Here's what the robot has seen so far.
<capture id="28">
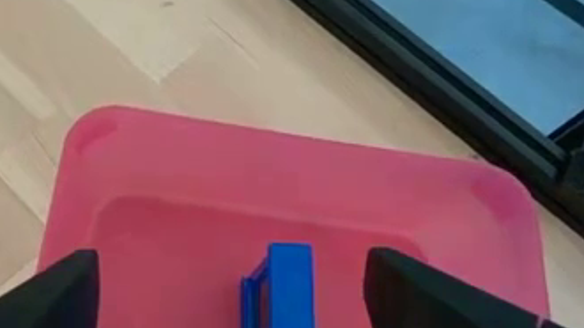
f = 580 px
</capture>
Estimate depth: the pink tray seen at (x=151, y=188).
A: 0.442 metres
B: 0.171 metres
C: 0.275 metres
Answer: C
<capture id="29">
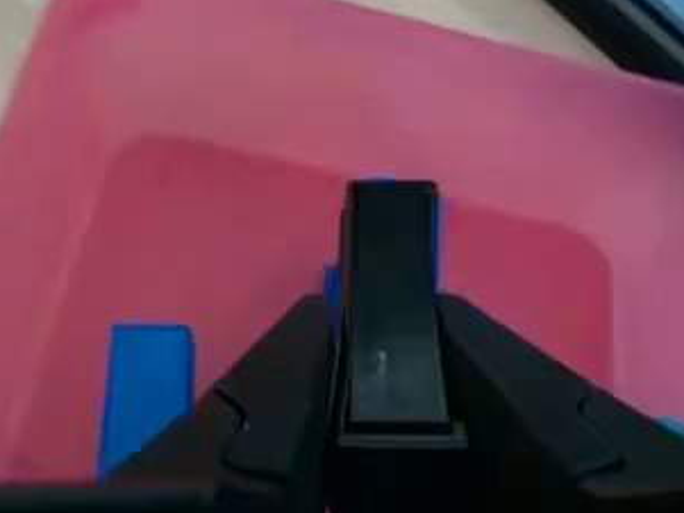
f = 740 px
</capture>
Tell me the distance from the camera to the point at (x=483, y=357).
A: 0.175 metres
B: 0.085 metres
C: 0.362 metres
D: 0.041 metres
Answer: B
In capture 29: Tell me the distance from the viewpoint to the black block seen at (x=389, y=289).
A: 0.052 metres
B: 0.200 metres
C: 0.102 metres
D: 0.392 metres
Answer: C
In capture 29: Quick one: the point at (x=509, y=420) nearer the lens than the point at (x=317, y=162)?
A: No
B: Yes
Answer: B
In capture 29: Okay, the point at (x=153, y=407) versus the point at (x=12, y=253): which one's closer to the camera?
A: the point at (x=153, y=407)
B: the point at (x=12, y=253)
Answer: A
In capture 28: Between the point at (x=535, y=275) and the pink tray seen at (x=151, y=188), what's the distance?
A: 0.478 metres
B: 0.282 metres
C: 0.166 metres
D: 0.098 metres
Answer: C
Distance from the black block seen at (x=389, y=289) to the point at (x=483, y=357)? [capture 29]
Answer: 0.021 metres.
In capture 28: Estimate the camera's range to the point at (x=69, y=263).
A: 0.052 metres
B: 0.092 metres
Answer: B
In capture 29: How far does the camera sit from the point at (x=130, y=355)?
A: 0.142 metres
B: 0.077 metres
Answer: A
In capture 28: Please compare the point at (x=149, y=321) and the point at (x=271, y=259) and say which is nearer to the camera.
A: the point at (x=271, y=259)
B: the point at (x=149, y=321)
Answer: A
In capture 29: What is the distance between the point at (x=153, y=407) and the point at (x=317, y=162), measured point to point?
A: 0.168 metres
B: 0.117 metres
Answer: B
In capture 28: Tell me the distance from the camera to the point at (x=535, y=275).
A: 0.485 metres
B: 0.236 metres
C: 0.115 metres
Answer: B
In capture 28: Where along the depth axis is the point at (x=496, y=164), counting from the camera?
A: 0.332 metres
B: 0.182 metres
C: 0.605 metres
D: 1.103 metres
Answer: A
